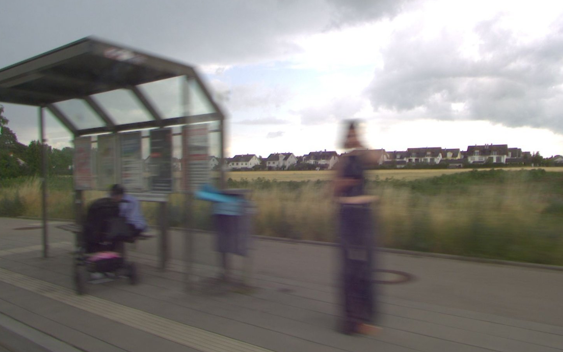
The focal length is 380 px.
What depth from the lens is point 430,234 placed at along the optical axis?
6584 millimetres

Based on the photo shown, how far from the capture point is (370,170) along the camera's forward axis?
10.7ft

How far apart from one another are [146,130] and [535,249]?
19.6 ft

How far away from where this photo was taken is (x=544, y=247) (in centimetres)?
557

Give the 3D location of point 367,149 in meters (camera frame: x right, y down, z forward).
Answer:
(0.74, -0.22, 3.23)

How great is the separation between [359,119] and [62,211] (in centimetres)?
1492

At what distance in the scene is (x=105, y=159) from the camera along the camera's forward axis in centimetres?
647

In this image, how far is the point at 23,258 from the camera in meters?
6.79

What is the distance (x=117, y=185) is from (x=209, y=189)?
5.79ft

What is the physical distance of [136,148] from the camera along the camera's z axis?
5964 millimetres

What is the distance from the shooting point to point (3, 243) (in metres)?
8.35

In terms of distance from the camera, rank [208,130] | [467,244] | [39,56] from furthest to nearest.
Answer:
[467,244] → [208,130] → [39,56]

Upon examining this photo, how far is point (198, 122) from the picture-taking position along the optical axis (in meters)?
5.25

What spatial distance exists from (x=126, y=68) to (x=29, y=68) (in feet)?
3.13

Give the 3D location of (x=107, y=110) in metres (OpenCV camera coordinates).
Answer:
(-2.68, -0.98, 6.18)

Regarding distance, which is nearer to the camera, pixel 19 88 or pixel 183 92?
pixel 183 92

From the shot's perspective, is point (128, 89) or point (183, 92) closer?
point (183, 92)

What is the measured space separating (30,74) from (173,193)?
6.73ft

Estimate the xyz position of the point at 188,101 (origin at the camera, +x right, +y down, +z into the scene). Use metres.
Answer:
(-1.05, -0.81, 4.44)

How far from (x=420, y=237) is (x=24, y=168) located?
80163 mm

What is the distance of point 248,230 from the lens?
4.32 m

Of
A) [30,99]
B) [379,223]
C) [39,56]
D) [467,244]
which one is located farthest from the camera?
[30,99]

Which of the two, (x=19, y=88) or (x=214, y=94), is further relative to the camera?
(x=19, y=88)
